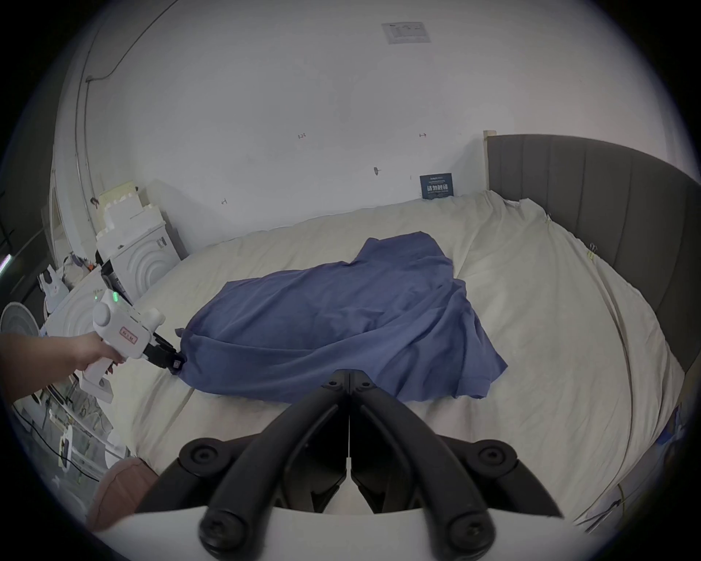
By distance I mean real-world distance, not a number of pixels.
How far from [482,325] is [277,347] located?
334 mm

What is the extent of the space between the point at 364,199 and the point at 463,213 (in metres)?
0.569

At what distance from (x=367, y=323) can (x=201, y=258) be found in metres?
1.156

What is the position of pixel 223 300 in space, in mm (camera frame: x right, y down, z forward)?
(-349, 54, 502)

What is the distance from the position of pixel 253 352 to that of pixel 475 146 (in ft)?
4.150

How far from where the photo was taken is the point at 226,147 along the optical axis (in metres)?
0.935

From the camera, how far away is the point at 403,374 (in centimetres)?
23.3

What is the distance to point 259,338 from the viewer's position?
1.180 feet

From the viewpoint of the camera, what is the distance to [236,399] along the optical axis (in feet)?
0.849

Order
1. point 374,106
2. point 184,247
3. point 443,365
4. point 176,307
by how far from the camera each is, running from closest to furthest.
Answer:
point 443,365
point 176,307
point 374,106
point 184,247

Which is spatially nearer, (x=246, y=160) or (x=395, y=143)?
(x=395, y=143)

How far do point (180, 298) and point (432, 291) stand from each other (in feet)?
2.749

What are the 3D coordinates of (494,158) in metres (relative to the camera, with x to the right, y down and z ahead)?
(0.655, -0.556, 0.687)

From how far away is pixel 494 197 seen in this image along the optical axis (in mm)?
677

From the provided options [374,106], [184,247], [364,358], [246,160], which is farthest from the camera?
[184,247]

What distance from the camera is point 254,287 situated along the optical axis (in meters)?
0.512

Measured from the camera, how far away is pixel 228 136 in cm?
89.6

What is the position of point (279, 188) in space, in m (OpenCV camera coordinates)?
(-0.407, -0.528, 1.066)

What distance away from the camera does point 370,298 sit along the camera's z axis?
1.227 ft

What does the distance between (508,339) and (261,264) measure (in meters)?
0.694

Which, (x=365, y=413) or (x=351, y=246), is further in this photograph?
(x=351, y=246)

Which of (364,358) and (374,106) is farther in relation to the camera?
(374,106)

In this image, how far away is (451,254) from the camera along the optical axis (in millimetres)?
431
